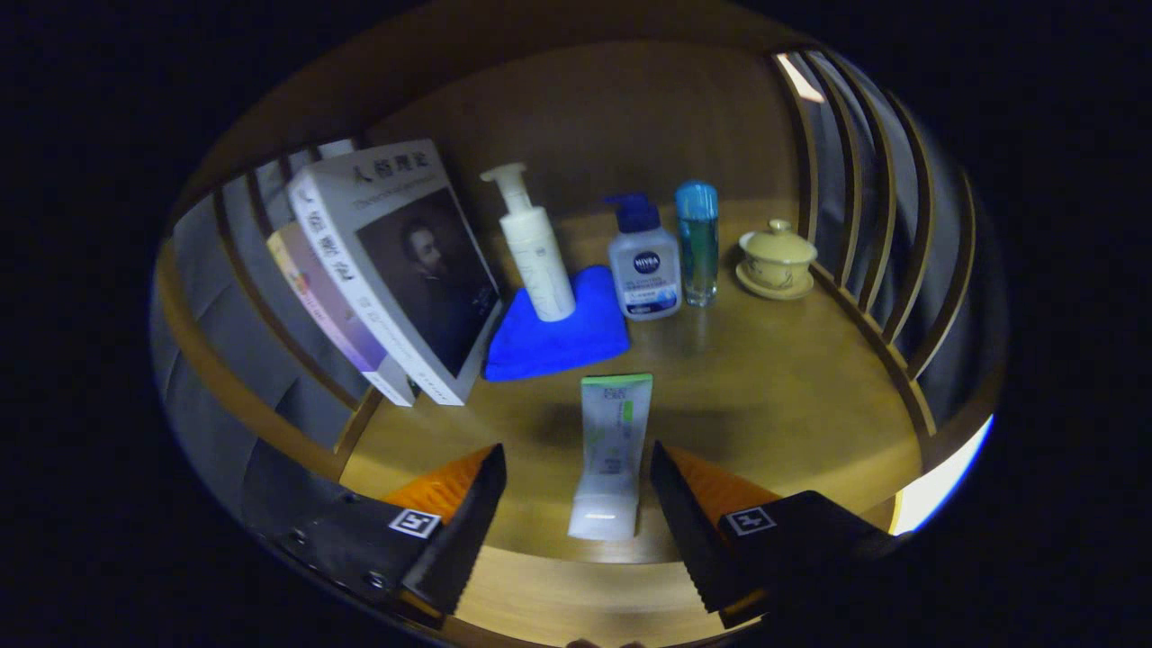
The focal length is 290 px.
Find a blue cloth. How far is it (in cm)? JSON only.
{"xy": [537, 347], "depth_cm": 25.9}
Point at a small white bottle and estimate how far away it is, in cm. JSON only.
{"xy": [526, 226], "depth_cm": 23.2}
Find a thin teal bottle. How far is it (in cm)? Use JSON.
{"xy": [697, 205], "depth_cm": 19.9}
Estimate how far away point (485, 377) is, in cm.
27.9
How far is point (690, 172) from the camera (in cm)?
25.8
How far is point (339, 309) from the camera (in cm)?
19.0
